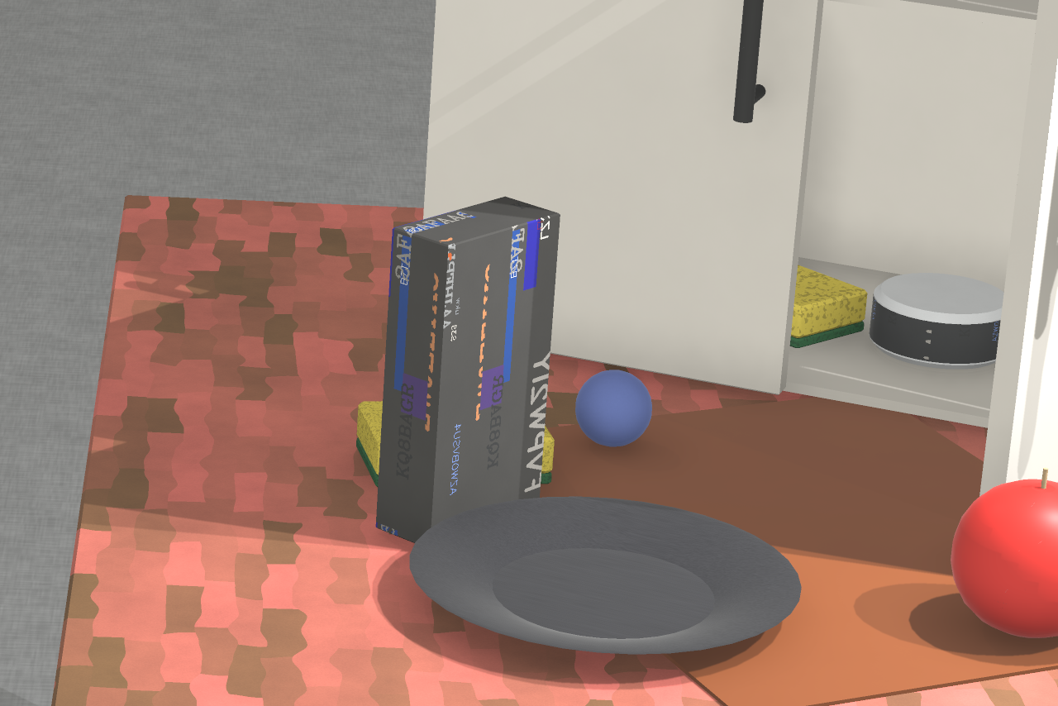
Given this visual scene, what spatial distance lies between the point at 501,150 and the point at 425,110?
2941 mm

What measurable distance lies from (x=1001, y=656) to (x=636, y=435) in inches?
11.70

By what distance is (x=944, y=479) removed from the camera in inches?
74.36

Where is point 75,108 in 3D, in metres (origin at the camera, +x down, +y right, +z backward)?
(-0.345, -0.640, -4.821)

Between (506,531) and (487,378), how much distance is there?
3.12 inches

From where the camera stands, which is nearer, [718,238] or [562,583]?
[562,583]

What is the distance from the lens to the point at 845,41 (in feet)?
7.15

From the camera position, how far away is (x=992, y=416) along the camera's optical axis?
1.73m

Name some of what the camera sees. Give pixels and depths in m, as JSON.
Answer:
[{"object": "box", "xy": [465, 362], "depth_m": 1.728}, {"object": "plate", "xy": [605, 575], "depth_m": 1.721}]

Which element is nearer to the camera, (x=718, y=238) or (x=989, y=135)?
(x=718, y=238)

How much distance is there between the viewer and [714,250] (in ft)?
6.49

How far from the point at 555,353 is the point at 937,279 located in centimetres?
24.7

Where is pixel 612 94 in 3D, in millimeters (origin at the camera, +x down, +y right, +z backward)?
(-149, 48, -1972)

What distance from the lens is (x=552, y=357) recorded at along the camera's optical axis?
204.1 cm

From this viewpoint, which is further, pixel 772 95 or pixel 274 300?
pixel 274 300

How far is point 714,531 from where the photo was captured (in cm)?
176.0

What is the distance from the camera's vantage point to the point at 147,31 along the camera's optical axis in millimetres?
5249

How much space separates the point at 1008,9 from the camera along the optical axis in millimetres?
1909
